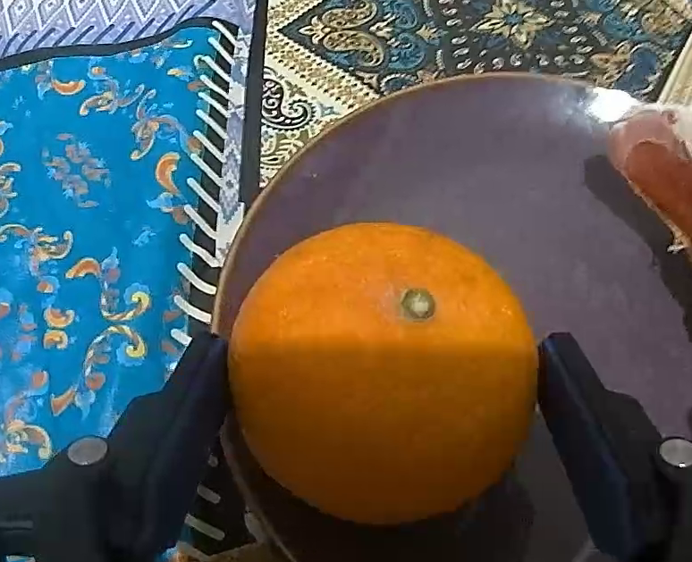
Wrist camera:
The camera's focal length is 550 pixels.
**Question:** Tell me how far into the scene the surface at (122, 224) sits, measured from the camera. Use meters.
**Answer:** ~0.164 m

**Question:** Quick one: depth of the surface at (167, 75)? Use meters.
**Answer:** ~0.190 m

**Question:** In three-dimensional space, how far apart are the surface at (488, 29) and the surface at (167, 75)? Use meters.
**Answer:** ~0.142 m

